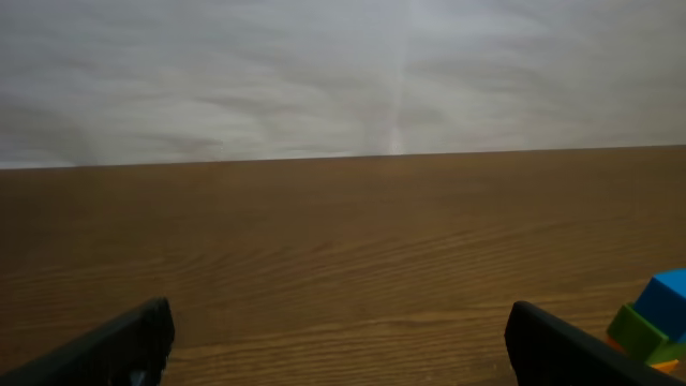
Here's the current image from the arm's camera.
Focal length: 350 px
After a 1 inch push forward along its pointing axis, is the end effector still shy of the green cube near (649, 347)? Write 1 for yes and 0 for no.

1

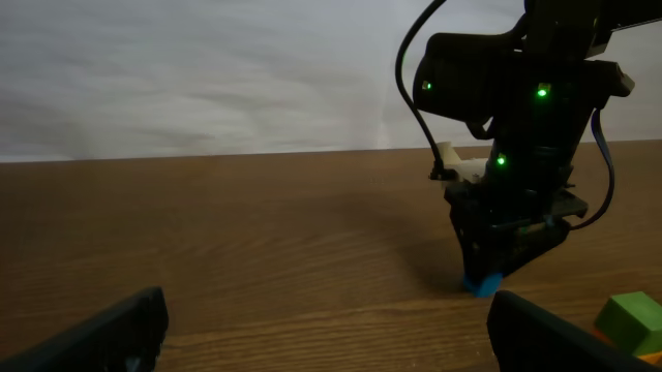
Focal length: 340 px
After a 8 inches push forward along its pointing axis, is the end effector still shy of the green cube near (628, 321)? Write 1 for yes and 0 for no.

0

